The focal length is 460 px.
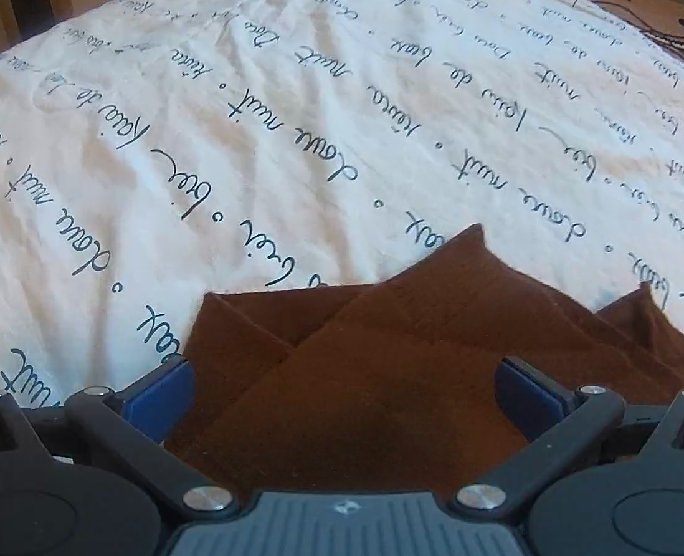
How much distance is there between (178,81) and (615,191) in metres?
0.310

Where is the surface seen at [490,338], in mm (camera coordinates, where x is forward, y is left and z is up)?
(212, -70, -29)

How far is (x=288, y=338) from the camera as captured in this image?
0.200 m

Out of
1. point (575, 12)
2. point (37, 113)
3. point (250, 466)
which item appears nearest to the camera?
point (250, 466)

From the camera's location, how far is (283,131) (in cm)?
26.2

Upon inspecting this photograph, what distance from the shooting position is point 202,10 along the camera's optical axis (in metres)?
0.341

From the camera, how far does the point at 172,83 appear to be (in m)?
0.271

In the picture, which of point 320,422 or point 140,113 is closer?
point 320,422

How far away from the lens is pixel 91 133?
24.2cm

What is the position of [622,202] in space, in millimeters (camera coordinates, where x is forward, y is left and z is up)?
(282, -197, 51)

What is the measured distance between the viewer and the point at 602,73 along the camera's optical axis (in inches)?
13.51

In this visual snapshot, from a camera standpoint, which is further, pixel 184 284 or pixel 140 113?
pixel 140 113

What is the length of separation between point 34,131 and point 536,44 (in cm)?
40.5

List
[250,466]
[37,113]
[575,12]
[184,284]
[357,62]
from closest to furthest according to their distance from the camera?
1. [250,466]
2. [184,284]
3. [37,113]
4. [357,62]
5. [575,12]

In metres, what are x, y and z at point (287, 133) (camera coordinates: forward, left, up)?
(0.262, 0.032, 0.084)

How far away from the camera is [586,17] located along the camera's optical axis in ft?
1.299

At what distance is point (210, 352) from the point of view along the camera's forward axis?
18.8cm

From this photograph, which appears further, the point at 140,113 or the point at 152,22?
the point at 152,22

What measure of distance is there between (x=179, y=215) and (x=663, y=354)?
0.275m

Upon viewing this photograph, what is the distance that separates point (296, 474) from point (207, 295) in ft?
0.285

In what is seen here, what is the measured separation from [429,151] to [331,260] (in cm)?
10.5

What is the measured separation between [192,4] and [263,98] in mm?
183

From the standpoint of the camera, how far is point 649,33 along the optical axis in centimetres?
59.6
